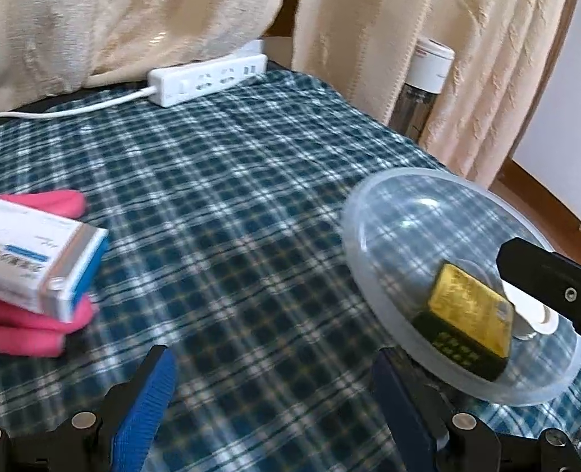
Camera-to-spot at pixel column 275, row 9 range? (Unit: inches) Just the number.
15.7

For this photo, is the spot at pixel column 319, row 282 or the spot at pixel column 96, row 434 closer to the camera?
spot at pixel column 96, row 434

Which is closer to where the photo was taken from, the spot at pixel column 445, row 453 or the spot at pixel column 128, row 335?
spot at pixel column 445, row 453

Is the spot at pixel column 233, row 240 or is the spot at pixel column 205, row 466 the farther one from the camera?
spot at pixel column 233, row 240

What is the distance between the spot at pixel column 319, row 282 and the spot at pixel column 233, row 240, measured point to point? (Unit: inches) Just the number.
2.6

